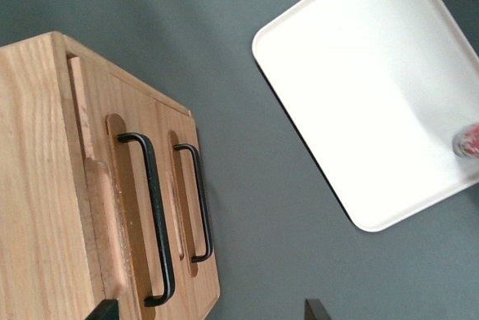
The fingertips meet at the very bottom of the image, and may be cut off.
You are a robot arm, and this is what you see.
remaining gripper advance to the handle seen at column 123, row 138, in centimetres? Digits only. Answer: 15.8
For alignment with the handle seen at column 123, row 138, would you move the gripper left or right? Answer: left
